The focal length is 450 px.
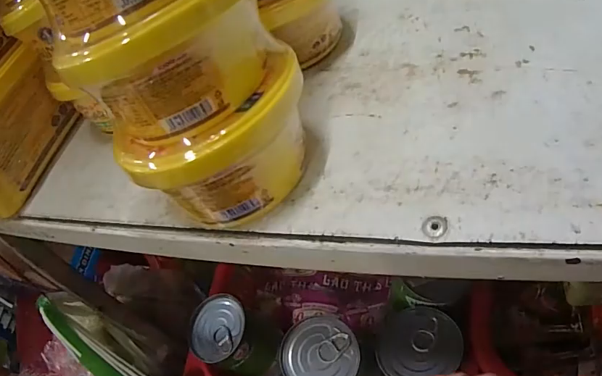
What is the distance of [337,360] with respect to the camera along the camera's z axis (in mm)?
367

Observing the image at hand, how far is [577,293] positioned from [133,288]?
0.461 m

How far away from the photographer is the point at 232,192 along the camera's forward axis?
15.5 cm

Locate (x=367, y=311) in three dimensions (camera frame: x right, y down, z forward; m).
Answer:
(0.071, 0.136, 0.479)

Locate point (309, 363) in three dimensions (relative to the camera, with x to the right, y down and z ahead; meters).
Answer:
(0.003, 0.153, 0.374)

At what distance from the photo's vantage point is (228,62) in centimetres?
13.5

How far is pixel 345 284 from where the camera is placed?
530 mm

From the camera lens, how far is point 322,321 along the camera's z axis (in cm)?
38.8

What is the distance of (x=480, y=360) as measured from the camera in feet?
1.091

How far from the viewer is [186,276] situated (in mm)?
510

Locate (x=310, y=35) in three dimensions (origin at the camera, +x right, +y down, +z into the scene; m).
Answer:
(0.002, -0.075, 0.214)

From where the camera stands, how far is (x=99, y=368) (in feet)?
1.308

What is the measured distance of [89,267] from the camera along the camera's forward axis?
22.93 inches
